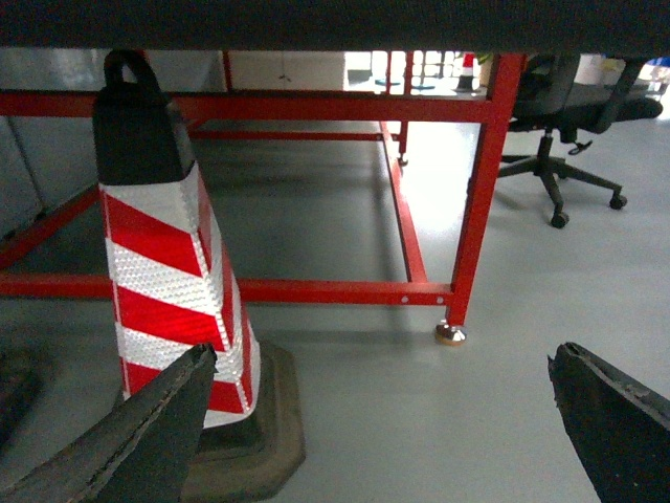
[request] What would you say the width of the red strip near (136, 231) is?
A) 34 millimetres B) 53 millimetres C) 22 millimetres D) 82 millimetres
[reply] B)
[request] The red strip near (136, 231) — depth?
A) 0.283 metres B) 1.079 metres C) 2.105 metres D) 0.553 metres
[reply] D)
